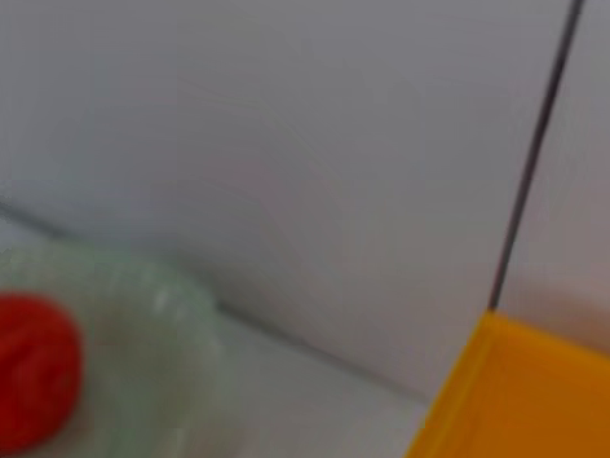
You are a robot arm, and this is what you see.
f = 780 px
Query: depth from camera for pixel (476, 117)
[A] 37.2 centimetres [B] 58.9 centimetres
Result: A
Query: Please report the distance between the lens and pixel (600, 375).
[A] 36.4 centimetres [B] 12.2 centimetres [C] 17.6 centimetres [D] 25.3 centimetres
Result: A
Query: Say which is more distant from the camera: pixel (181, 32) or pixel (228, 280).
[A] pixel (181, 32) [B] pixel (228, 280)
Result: B
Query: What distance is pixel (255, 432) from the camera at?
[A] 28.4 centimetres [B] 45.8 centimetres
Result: B
